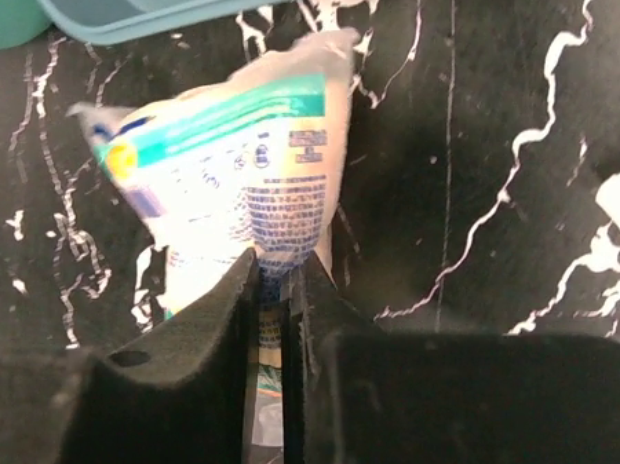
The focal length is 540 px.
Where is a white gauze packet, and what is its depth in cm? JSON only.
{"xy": [228, 168], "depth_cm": 13.0}
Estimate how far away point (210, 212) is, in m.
0.14
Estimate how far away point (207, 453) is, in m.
0.07
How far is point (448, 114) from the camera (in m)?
0.14
